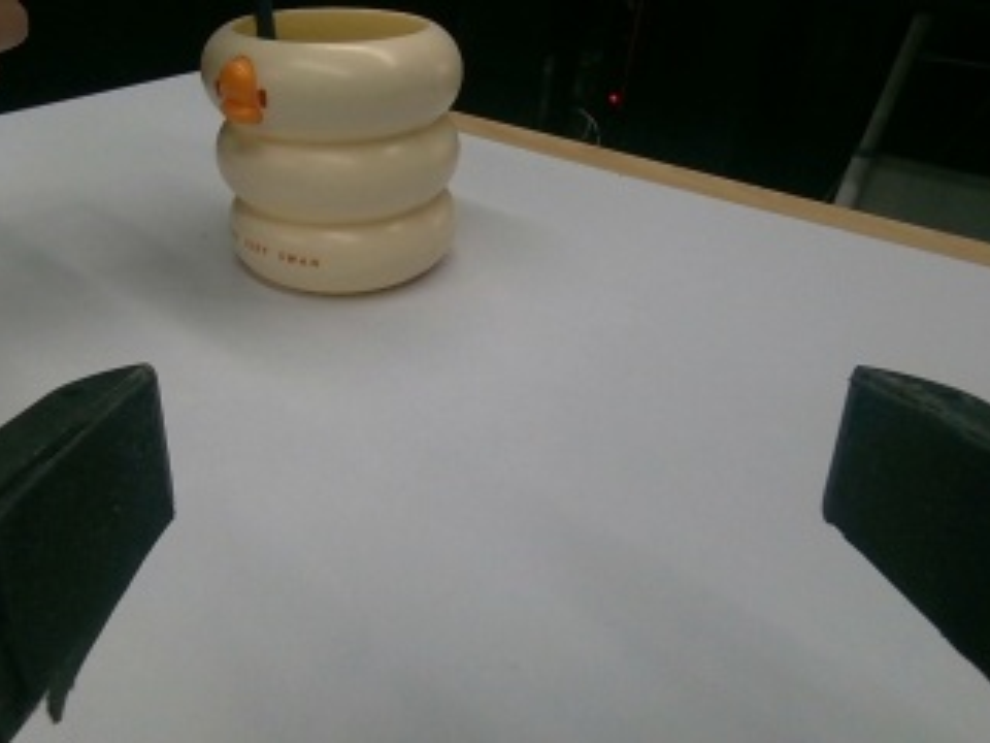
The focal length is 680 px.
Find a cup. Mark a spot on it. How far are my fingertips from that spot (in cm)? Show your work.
Where the fingertips would meet: pixel (494, 410), depth ≈ 11.2 cm
Cup: pixel (329, 94), depth ≈ 23.2 cm
Forward = object depth - fingertip depth = 23.2 - 11.2 = 12.0 cm
Right of the fingertips ≈ -4.8 cm
Down from the fingertips ≈ -10.2 cm
Distance = sqrt(forward^2 + right^2 + down^2) = sqrt(12.0^2 + (-4.8)^2 + (-10.2)^2) = 16.5 cm
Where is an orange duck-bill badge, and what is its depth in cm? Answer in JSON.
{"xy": [239, 88], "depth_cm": 23.4}
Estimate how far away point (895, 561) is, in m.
0.080
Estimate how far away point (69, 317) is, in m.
0.271
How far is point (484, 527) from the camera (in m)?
0.189
